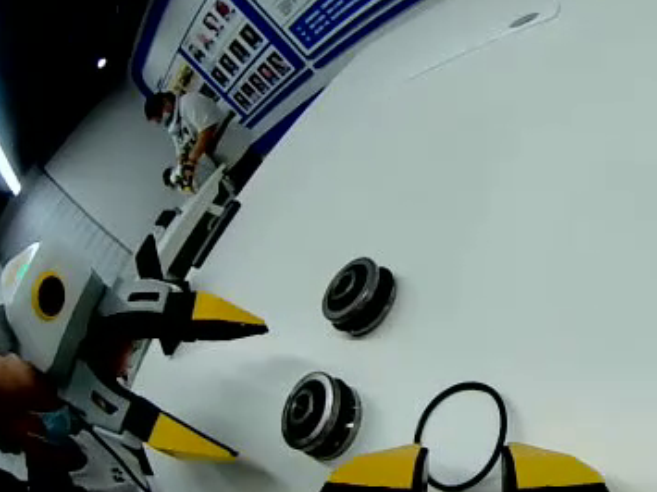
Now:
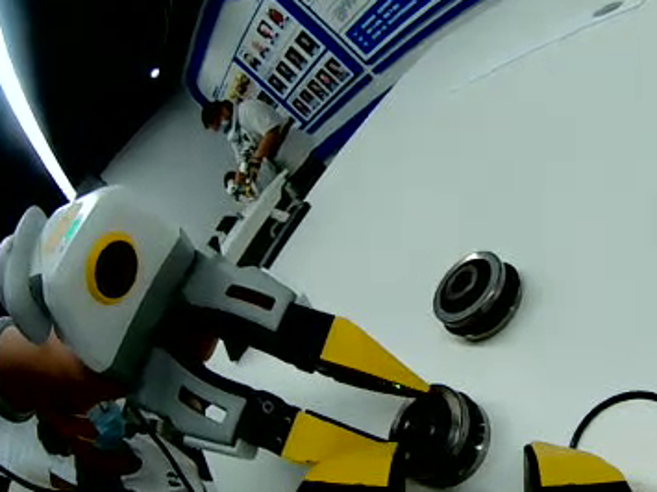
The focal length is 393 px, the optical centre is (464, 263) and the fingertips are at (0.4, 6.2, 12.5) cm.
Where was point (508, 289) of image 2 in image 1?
[381, 290]
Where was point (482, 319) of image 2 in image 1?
[358, 316]
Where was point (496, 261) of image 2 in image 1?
[372, 266]
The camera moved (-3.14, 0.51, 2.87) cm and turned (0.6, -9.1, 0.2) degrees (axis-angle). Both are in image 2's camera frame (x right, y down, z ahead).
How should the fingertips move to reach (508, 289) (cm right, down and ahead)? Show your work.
In image 1: (381, 290)
Lens distortion: small
With the camera's turn undone = (381, 290) rotated by (-0.6, 9.1, -0.2) degrees = (445, 294)
Parallax in x = 445 - 508 = -63 px
Pixels from centre = 445 - 464 = -19 px
Depth = (focal length * move right - pixels from centre * move ahead) / parallax = (393 * (-3.14) - (-19) * 2.87) / (-63) = (-1234.02 - (-54.53)) / (-63) = -1179.49 / (-63) = 18.7 cm
Right of the camera = (x - centre x) * depth / focal length = (508 - 464) * 18.7 / 393 = 2.1 cm
Down from the camera = (y - centre y) * depth / focal length = (289 - 263) * 18.7 / 393 = 1.2 cm
From the fingertips = (right, down, depth) - fingertips = (2.1, 1.2, 18.7) - (0.4, 6.2, 12.5) = (1.7, -5.0, 6.2) cm
Between the fingers? no
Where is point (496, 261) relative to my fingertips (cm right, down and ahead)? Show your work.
In image 1: (372, 266)
Lens distortion: small
With the camera's turn undone = (372, 266) rotated by (-0.6, 9.1, -0.2) degrees = (436, 270)
Parallax in x = 436 - 496 = -60 px
Pixels from centre = 436 - 464 = -28 px
Depth = (focal length * move right - pixels from centre * move ahead) / parallax = (393 * (-3.14) - (-28) * 2.87) / (-60) = (-1234.02 - (-80.36)) / (-60) = -1153.66 / (-60) = 19.2 cm
Right of the camera = (x - centre x) * depth / focal length = (496 - 464) * 19.2 / 393 = 1.6 cm
Down from the camera = (y - centre y) * depth / focal length = (261 - 263) * 19.2 / 393 = -0.1 cm
From the fingertips = (right, down, depth) - fingertips = (1.6, -0.1, 19.2) - (0.4, 6.2, 12.5) = (1.2, -6.3, 6.7) cm
Between the fingers? no
